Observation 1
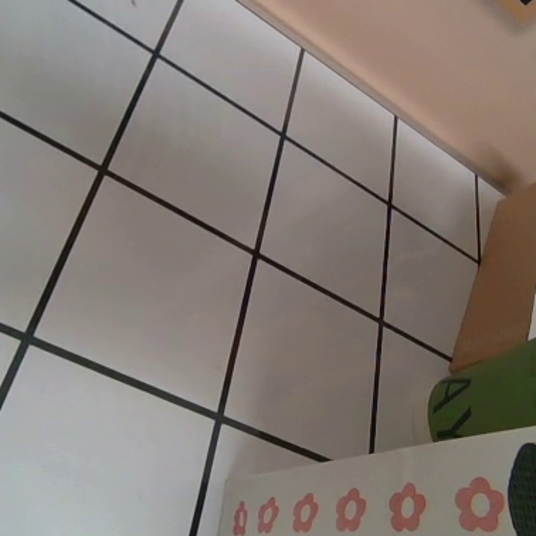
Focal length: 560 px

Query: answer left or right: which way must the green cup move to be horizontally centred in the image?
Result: Left.
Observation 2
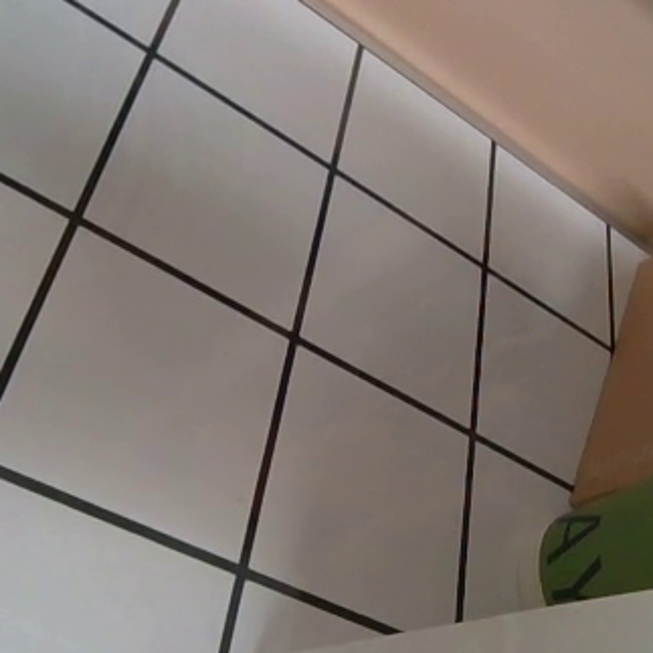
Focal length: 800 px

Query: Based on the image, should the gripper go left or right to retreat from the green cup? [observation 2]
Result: Left.
